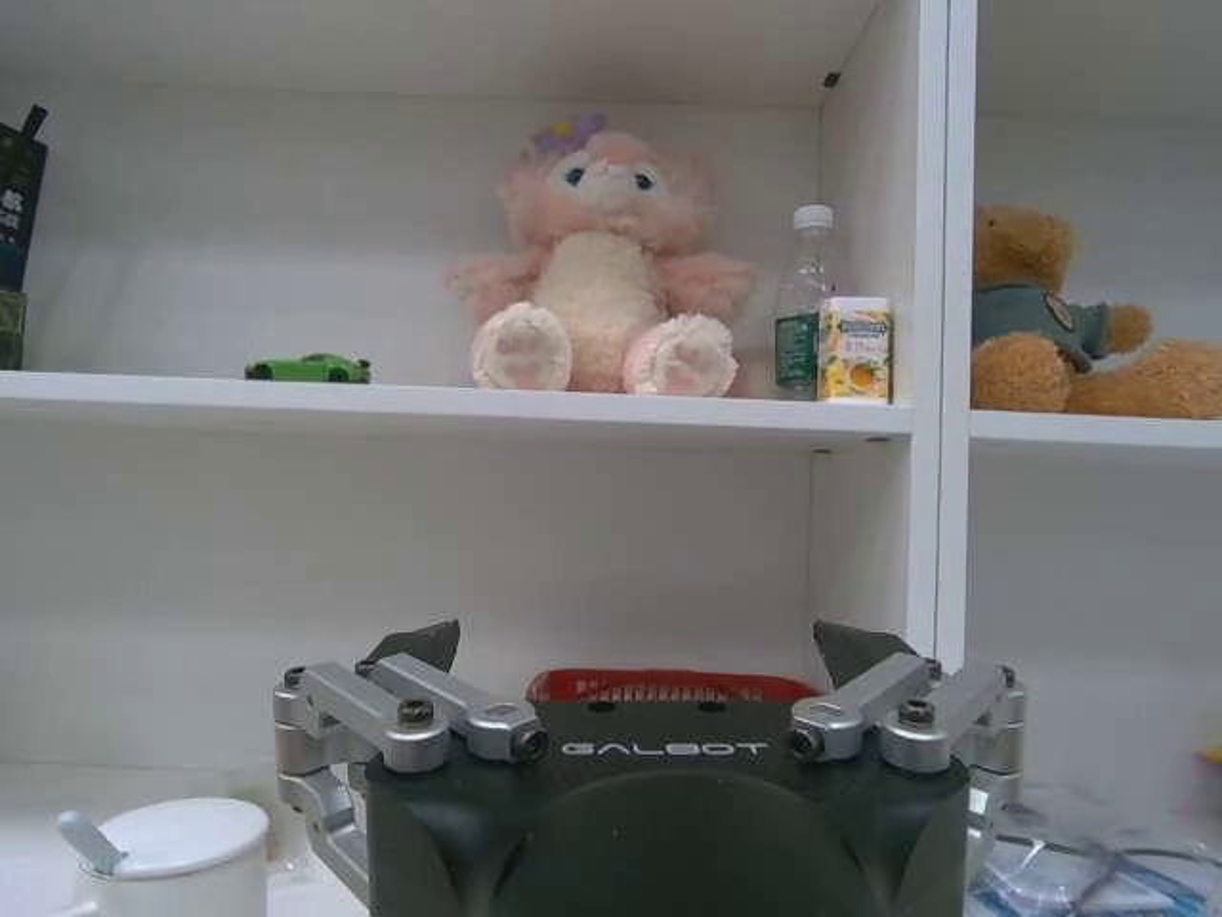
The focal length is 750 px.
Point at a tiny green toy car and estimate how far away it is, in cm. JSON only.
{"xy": [304, 369], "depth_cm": 50.4}
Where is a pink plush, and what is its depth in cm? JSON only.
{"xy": [602, 266], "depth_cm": 59.5}
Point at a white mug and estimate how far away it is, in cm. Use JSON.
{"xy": [184, 853], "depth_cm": 36.1}
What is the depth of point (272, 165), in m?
0.73
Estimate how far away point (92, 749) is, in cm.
70.7
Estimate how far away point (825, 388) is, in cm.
52.9
